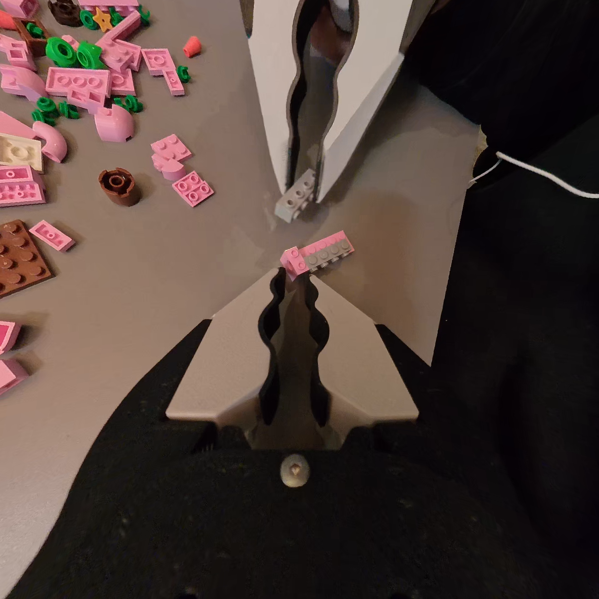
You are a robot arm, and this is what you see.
Which object has the greater depth, the red cone at (192,47) or the grey table at (194,291)? Answer in JSON. Answer: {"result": "red cone"}
Which object has the greater depth, the surface at (470,244) or the brown round brick at (119,187)? Answer in JSON. Answer: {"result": "surface at (470,244)"}
Which object has the greater depth, the surface at (590,447) or the surface at (267,587)? Answer in JSON. Answer: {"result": "surface at (590,447)"}
Which object has the greater depth, the surface at (309,369) or the surface at (365,178)? Answer in JSON. Answer: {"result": "surface at (365,178)"}
From where the camera sits, does the surface at (82,54) lie nearer than the surface at (337,88)? Answer in JSON. Answer: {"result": false}
Could you work out the distance between the brown round brick at (119,187) and the brown plate at (19,256)? Answer in cm. Answer in JSON. Answer: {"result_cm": 5.5}
Work out how far the brown plate at (19,256) is from the camera's viewpoint. Answer in cm. Answer in JSON. Answer: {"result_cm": 11.8}
Any idea how far the red cone at (192,47) is from the surface at (309,369)? Answer in cm. Answer in JSON. Answer: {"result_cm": 22.1}
